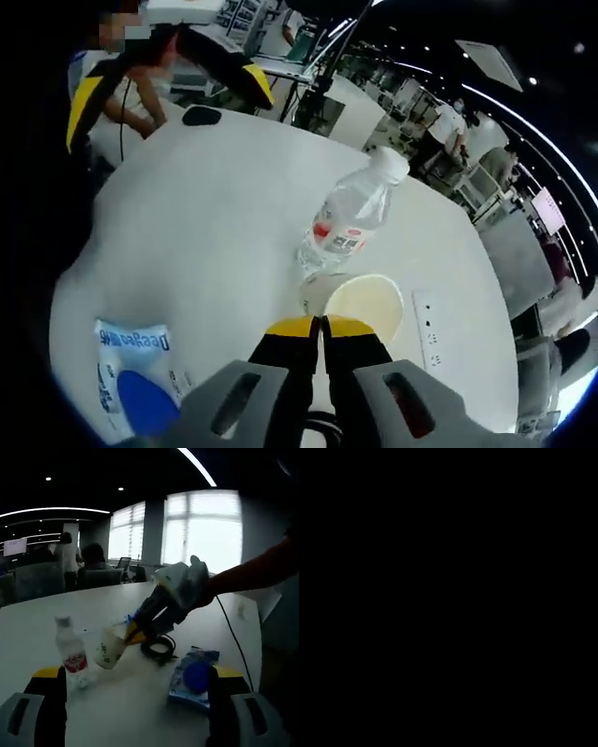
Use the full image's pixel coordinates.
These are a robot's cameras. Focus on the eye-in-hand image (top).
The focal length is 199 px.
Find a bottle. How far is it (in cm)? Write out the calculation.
Location: (350, 224)
Edges: (328, 194), (372, 235)
Size in the image = √((372 − 328)² + (235 − 194)²) = 60 px
Actual size ≈ 6.0 cm
Distance = focal length × actual size / size in the image = 199 × 6.0 / 60 = 19.9 cm
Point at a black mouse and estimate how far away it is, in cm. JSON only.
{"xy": [201, 115], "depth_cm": 37.9}
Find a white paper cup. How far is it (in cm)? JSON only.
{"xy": [364, 306], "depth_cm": 12.5}
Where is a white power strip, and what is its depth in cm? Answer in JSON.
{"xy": [430, 331], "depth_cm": 27.9}
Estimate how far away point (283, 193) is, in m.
0.340
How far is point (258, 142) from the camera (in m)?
0.412
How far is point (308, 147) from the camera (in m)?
0.482
